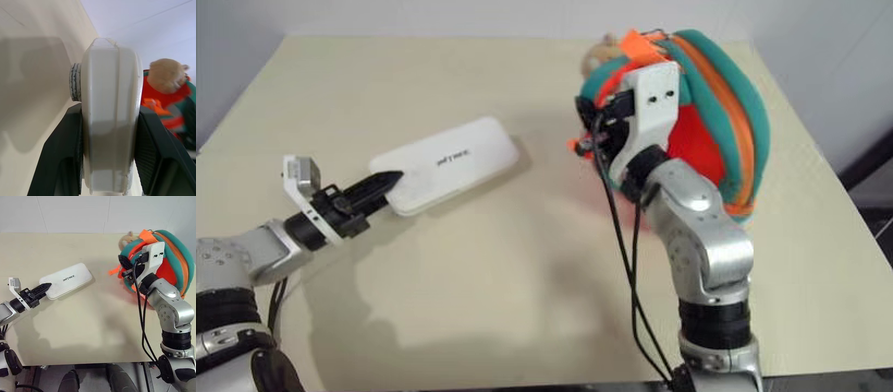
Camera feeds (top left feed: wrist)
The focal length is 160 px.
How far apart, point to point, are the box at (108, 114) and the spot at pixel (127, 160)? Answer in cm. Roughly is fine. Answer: 3 cm.
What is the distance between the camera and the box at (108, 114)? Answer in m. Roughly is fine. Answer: 0.07 m.
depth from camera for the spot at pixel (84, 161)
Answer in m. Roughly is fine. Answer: 0.08 m.
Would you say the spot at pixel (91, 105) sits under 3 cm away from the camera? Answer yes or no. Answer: No.
